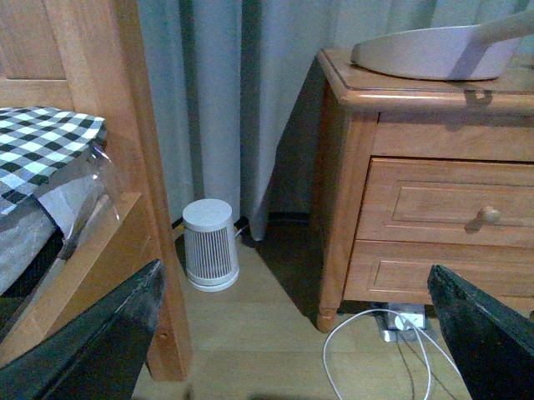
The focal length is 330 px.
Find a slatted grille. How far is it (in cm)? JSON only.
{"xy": [209, 245], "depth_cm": 77.1}
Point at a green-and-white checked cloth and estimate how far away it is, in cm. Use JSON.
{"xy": [42, 142], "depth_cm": 29.1}
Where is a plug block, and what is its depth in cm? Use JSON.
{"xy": [403, 323], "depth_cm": 72.5}
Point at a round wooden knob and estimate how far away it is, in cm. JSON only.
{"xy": [488, 215], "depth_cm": 49.9}
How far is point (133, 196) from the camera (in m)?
0.38
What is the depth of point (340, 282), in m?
0.62
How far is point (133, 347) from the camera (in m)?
0.08
